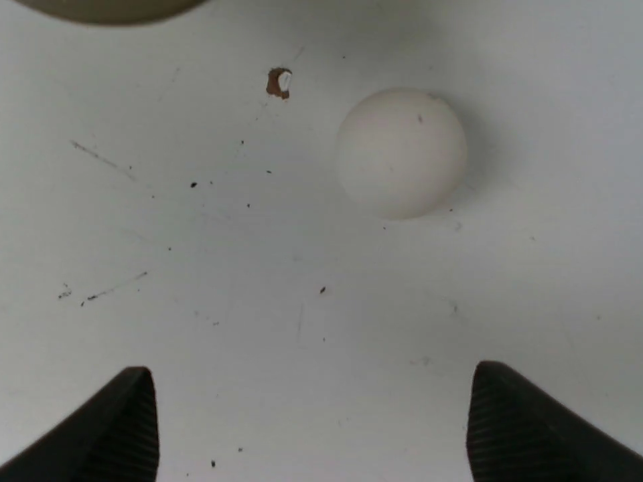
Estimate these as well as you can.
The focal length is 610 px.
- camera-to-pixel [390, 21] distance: 205 millimeters
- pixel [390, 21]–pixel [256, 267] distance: 95 millimeters
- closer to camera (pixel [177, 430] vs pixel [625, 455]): pixel [625, 455]
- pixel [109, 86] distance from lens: 195 millimeters
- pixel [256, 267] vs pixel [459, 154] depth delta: 31 millimeters
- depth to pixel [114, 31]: 193 millimeters
